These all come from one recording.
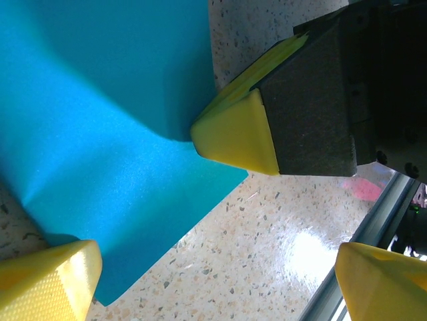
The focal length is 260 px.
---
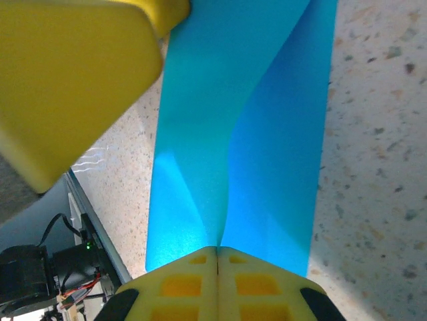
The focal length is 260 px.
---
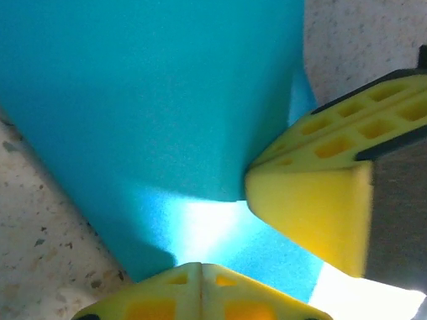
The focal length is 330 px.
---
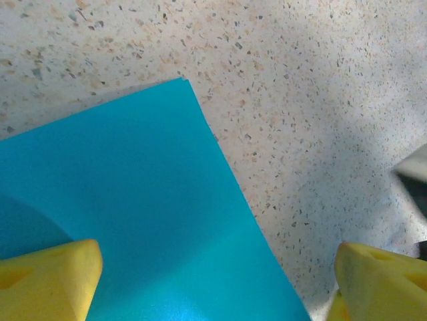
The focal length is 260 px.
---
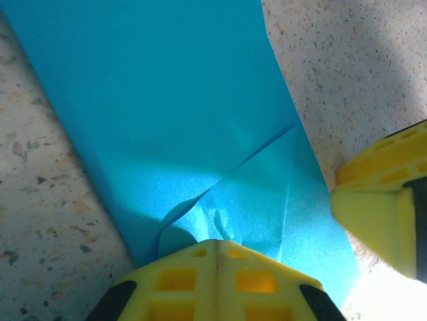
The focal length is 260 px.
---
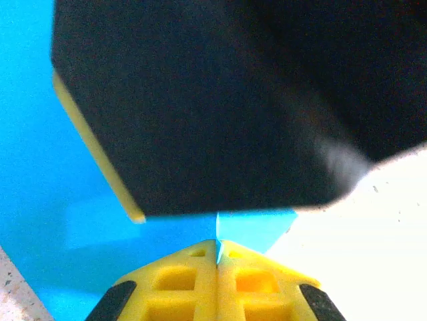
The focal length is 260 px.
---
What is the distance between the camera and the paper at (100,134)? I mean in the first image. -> approximately 3.7 inches
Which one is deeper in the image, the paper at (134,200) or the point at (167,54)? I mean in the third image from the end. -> the point at (167,54)
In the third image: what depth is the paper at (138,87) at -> approximately 3.4 inches
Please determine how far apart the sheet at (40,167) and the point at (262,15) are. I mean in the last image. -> approximately 4.8 inches
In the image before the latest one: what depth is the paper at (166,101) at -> approximately 3.7 inches
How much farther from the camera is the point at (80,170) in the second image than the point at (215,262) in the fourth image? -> 14.2 inches
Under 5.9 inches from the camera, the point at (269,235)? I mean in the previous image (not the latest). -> yes
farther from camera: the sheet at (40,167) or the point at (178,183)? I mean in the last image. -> the sheet at (40,167)
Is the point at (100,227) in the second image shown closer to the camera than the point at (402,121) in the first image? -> no
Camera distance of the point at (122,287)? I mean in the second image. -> approximately 2.6 inches
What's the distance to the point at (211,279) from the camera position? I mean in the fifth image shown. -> approximately 2.6 inches
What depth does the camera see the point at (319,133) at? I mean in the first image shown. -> approximately 3.8 inches
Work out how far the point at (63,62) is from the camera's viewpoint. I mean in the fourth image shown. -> approximately 3.9 inches
